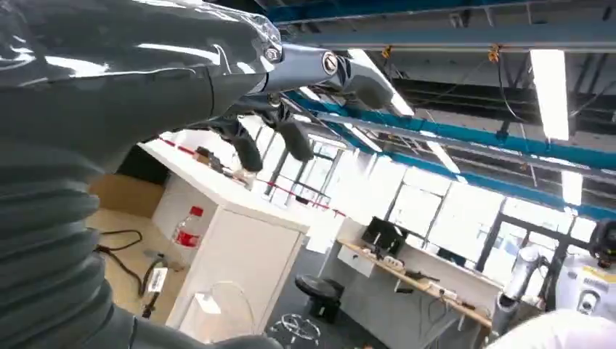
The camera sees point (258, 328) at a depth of 58.1 centimeters.
